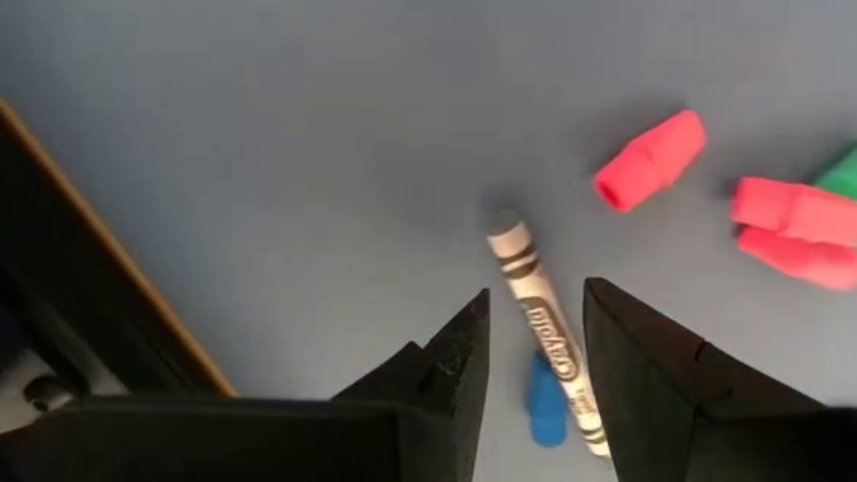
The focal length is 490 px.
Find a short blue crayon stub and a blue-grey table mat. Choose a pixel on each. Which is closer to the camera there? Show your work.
Short blue crayon stub: pixel (547, 401), depth ≈ 12.8 cm
Blue-grey table mat: pixel (295, 118), depth ≈ 10.3 cm
Compare the depths: 10.3 < 12.8
Answer: blue-grey table mat
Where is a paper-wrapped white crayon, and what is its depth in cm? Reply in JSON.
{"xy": [544, 327], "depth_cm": 11.9}
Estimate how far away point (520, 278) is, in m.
0.11
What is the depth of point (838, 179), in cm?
10.5
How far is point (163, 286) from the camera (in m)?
0.12
